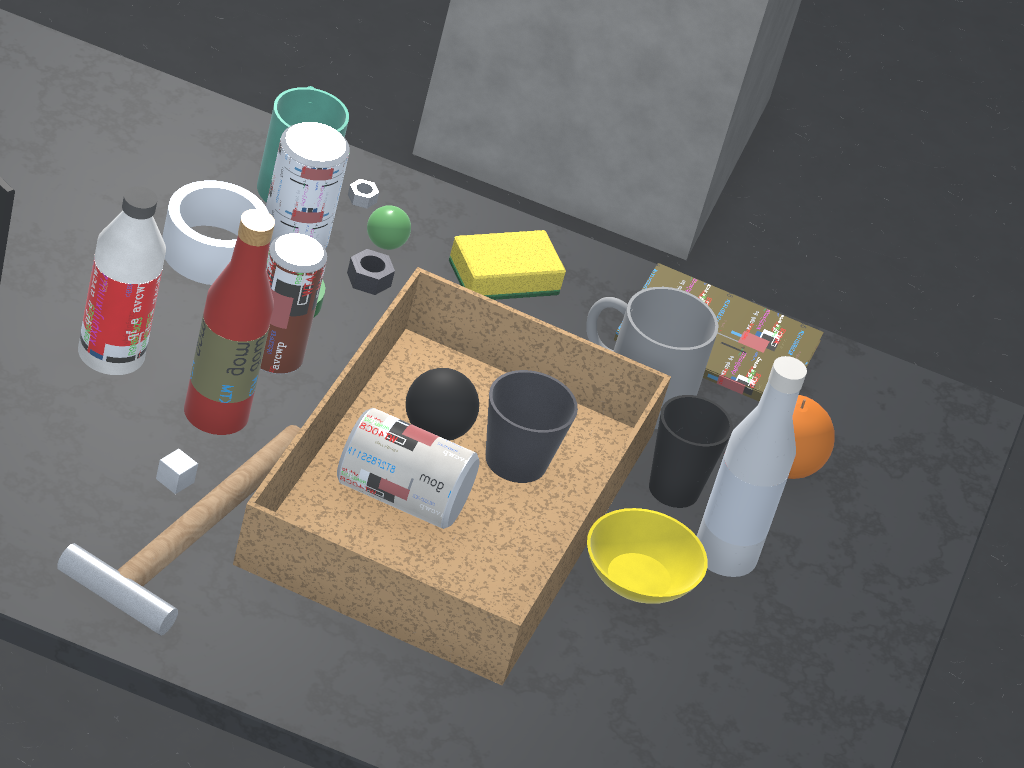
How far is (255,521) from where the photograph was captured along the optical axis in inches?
129.19

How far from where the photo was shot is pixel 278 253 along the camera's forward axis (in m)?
3.435

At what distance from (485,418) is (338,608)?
0.304 m

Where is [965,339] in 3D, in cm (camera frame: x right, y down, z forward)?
(57.9, -5.7, 485.1)

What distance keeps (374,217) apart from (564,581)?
1.528 feet

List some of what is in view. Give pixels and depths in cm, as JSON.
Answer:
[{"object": "can", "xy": [292, 299], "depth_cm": 345.0}]

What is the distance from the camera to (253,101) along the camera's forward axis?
4905 mm

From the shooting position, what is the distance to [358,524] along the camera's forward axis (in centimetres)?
338.8

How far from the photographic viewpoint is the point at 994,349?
15.906ft

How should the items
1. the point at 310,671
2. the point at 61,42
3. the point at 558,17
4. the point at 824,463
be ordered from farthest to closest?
the point at 558,17
the point at 61,42
the point at 824,463
the point at 310,671

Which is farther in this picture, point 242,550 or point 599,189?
point 599,189

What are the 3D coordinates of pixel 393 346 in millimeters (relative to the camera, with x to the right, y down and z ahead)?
(-111, -35, 3575)

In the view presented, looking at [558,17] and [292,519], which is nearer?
[292,519]

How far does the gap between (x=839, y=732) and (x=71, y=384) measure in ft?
2.496

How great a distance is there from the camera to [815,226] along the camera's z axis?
4959 mm

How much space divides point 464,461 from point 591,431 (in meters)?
0.214

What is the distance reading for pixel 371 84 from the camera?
16.350ft

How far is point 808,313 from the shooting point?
4823mm
